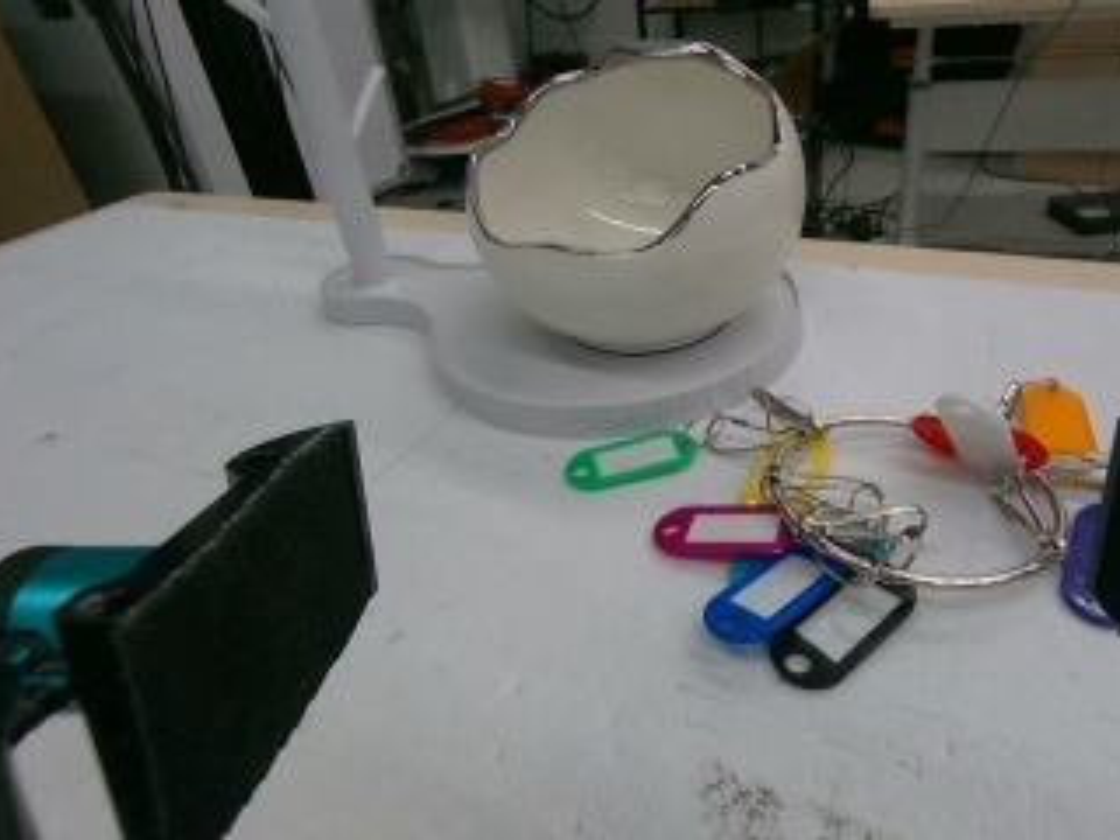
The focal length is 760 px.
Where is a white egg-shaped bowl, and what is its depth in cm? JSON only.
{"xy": [638, 176], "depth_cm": 34.8}
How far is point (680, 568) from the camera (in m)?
0.231
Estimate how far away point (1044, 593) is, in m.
0.211
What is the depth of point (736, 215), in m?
0.262
